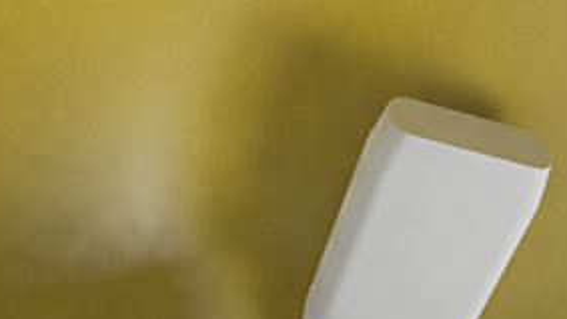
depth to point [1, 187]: 0.094 m
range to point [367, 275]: 0.106 m
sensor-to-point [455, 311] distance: 0.108 m
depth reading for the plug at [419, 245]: 0.103 m
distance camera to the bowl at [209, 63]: 0.101 m
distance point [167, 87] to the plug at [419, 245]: 0.035 m
